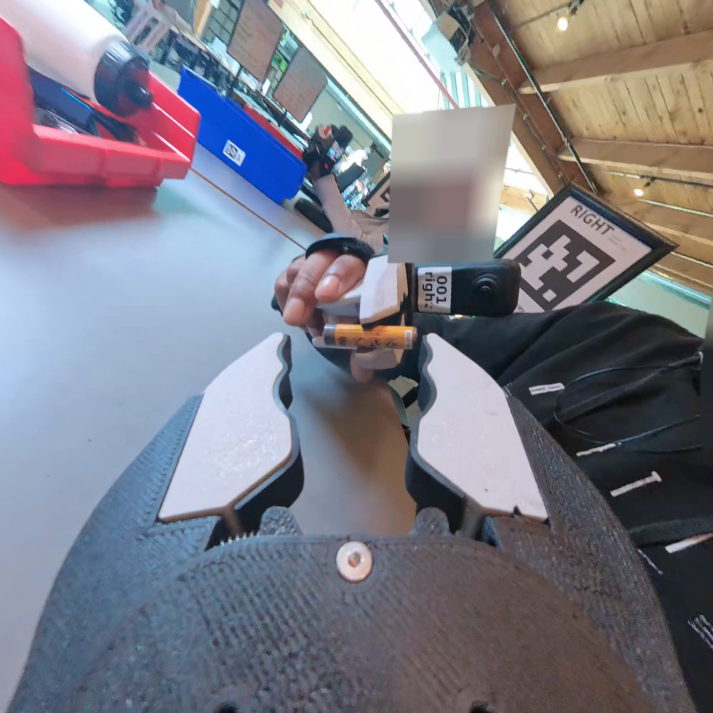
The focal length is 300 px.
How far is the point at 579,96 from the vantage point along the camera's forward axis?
12.613 ft

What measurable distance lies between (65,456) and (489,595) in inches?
7.00

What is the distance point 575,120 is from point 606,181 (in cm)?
104.4

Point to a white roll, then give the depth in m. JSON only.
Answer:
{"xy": [69, 54], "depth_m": 0.274}

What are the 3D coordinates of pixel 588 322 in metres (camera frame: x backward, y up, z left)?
(-0.363, 0.041, -0.281)

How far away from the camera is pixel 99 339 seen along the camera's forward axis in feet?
0.612

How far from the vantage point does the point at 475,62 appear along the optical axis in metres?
3.932

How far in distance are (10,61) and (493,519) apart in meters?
0.337

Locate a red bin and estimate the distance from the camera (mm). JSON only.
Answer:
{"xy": [96, 154], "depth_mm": 249}

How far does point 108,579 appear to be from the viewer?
0.051 m

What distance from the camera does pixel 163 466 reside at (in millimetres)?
69

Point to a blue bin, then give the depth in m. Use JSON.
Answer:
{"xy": [247, 154], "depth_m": 0.676}

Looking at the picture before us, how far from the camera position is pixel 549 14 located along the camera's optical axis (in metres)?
3.280

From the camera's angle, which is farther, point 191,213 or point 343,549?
point 191,213

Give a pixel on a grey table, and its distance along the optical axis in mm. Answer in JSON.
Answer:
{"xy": [96, 308], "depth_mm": 201}

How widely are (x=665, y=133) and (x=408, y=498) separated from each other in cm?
538.0

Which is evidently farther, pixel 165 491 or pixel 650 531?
pixel 650 531

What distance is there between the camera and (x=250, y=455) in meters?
0.072

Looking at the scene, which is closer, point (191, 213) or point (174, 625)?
point (174, 625)

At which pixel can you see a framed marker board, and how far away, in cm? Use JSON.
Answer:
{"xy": [578, 258], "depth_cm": 63.4}

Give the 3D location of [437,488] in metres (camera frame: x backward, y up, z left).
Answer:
(-0.068, -0.030, -0.018)

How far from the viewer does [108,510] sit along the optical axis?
0.199 ft
